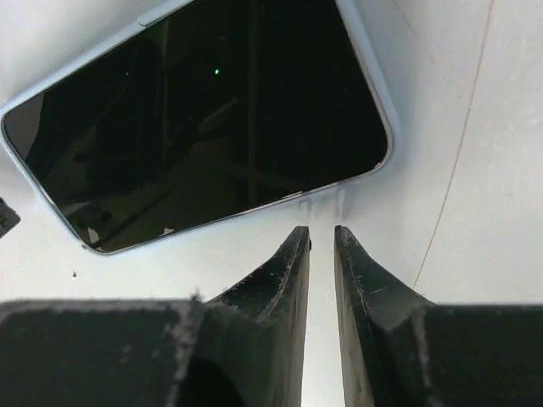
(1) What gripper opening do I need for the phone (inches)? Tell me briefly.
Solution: The span of the phone from edge to edge is 2.8in.
